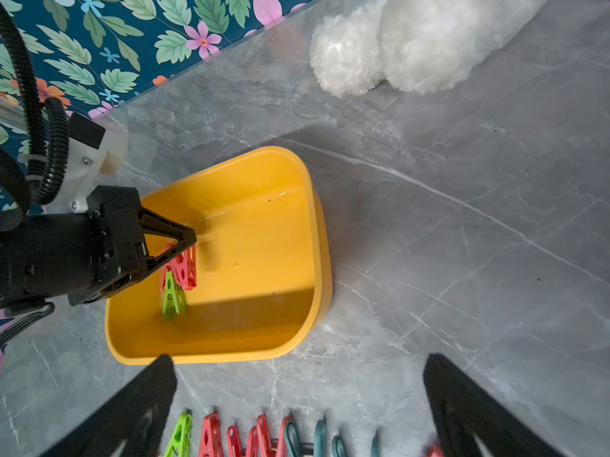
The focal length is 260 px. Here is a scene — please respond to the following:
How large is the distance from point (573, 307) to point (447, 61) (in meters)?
0.173

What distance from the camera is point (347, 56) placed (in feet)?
0.714

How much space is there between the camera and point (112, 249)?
0.531 ft

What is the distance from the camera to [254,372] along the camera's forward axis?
0.836 ft

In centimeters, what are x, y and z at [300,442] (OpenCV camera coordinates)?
(-0.4, 17.2, 22.4)

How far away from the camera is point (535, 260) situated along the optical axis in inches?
7.64

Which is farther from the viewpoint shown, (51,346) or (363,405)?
(51,346)

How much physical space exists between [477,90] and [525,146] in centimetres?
6.3

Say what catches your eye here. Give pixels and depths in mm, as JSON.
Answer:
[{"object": "red clothespin", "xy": [187, 266], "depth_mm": 296}, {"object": "green clothespin", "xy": [174, 298], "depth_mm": 293}]

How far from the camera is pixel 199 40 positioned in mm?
407

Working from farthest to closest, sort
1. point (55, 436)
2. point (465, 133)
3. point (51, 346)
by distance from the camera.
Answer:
point (51, 346) > point (55, 436) > point (465, 133)

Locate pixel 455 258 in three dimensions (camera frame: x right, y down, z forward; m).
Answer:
(0.120, 0.022, 0.214)

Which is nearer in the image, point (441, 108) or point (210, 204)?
point (441, 108)

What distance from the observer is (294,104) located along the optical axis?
314 mm

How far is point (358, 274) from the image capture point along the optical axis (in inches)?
9.43

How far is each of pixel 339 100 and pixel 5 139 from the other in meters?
0.735

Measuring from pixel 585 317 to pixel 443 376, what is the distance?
0.170 m

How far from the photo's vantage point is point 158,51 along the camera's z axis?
1.378ft
